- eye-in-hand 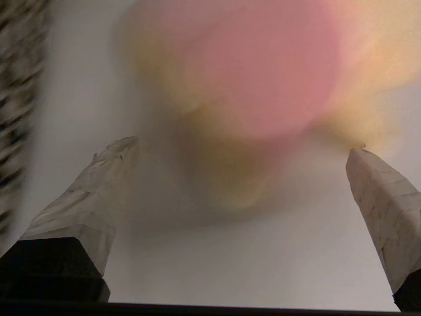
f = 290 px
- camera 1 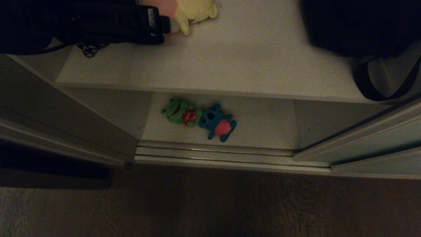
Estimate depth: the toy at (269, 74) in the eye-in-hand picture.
Looking through the camera, the toy at (269, 74) in the eye-in-hand picture is about 153 mm away.
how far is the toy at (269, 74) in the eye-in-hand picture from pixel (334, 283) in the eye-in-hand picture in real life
The straight-line distance between pixel (334, 283) in the eye-in-hand picture and the toy at (269, 74) in the eye-in-hand picture is 111 mm.
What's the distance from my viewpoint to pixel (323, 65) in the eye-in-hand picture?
From where the picture was taken, pixel (323, 65) in the eye-in-hand picture is about 155 mm away.
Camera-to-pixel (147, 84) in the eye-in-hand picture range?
Pixel (147, 84) in the eye-in-hand picture has a depth from the camera of 152 mm.
